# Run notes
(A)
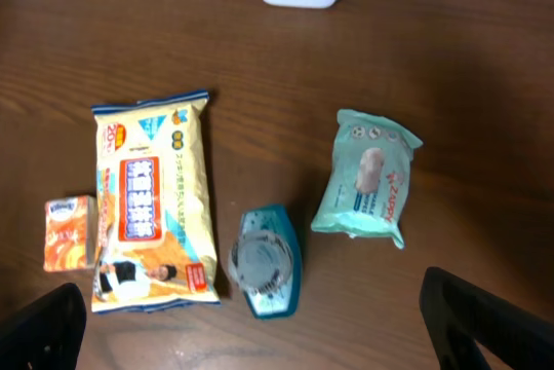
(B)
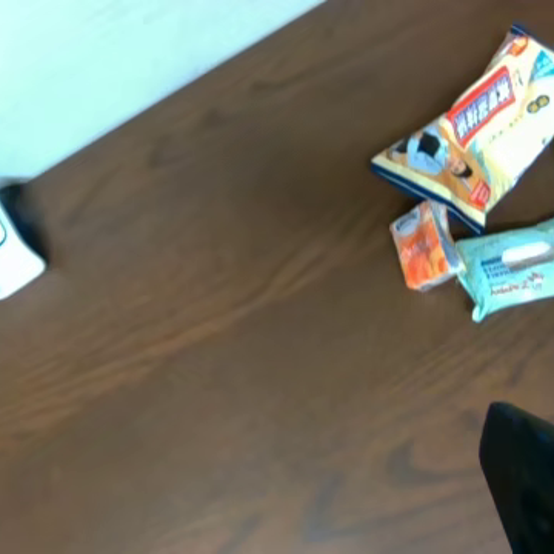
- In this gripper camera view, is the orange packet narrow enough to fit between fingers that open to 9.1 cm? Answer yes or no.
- yes
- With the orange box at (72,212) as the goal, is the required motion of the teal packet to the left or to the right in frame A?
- left
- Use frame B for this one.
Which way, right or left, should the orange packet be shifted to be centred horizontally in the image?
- left
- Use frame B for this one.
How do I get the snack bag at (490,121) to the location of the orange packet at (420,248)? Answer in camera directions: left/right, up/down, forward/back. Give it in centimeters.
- left by 7.7 cm; down by 13.0 cm; back by 1.4 cm
